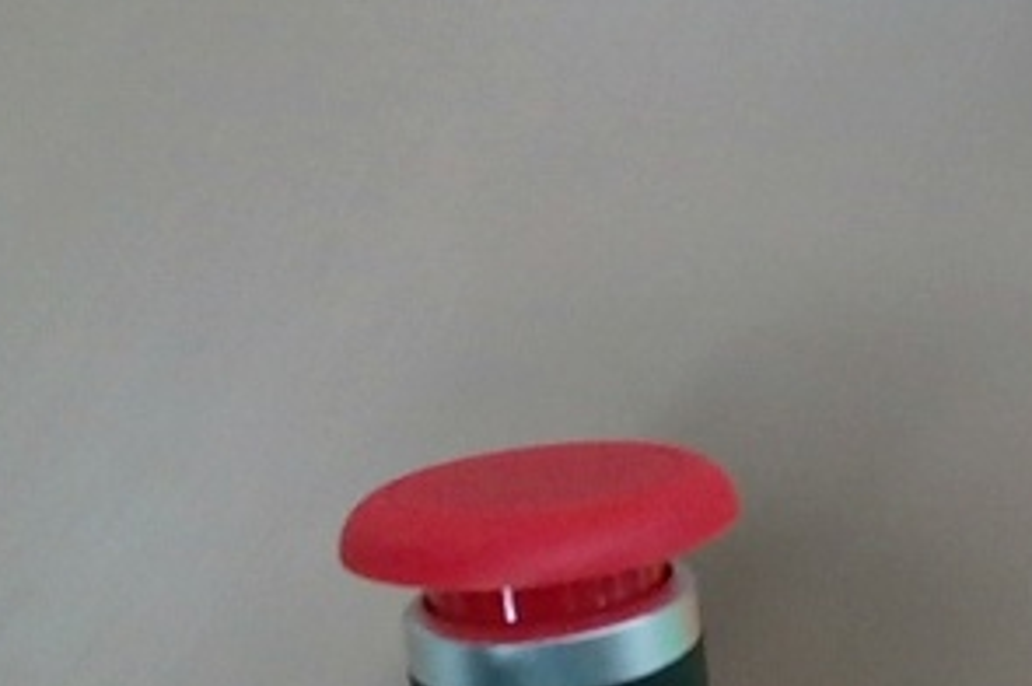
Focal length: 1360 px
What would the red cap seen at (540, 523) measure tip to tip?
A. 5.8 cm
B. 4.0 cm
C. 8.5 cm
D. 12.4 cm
B.
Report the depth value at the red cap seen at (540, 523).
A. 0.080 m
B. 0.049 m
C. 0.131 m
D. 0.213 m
C.
